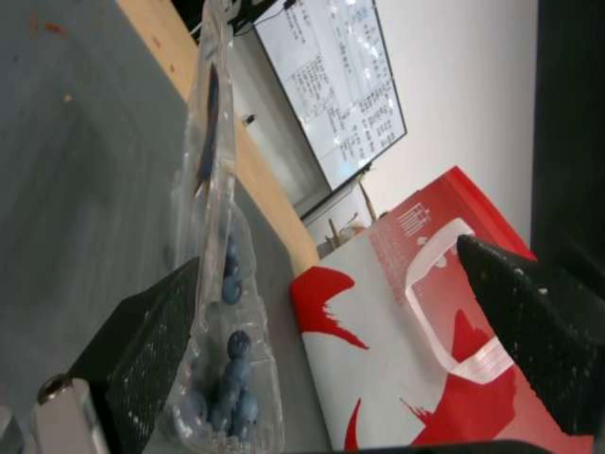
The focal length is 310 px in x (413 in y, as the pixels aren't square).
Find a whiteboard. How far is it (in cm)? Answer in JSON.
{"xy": [324, 46], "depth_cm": 247.8}
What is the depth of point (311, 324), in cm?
44.7
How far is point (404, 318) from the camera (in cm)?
38.1
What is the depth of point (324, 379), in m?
0.411
